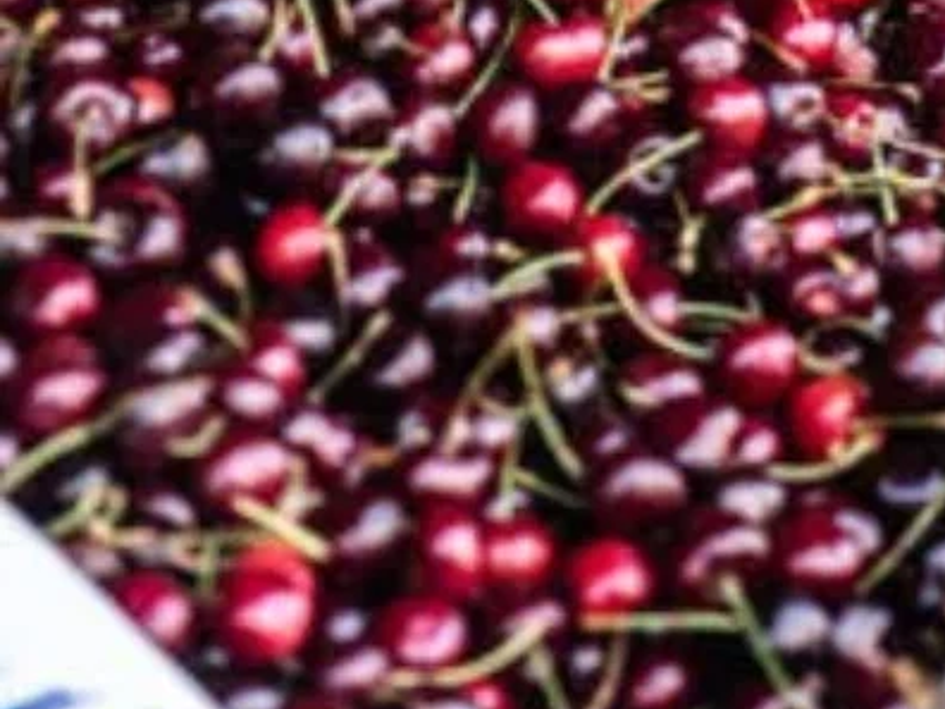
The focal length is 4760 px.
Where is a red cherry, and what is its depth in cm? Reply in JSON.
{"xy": [266, 605], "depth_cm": 106.8}
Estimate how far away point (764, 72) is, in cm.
117.2
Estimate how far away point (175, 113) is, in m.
1.142
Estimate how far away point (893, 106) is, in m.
1.185
